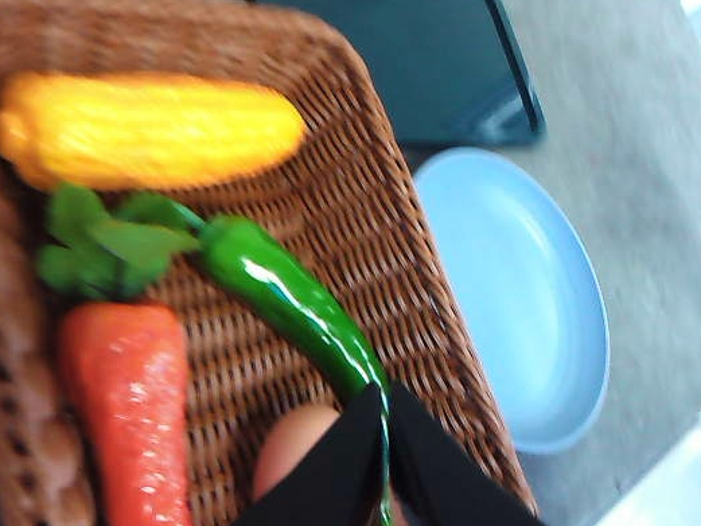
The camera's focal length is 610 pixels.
> Does pixel (583, 166) lie beyond 100 centimetres of the camera? Write 1 for yes and 0 for no.
0
> What's the depth of pixel (307, 293) in this frame? Measure in cm.
27.5
> From this vantage point, how far off is pixel (378, 14)? Measure in cm.
43.5
> Give an estimate of the distance between pixel (283, 38) and pixel (583, 166). Measure in cm.
36.0
> how far away is pixel (63, 97) from the camera in this shot
Measure in cm.
21.9
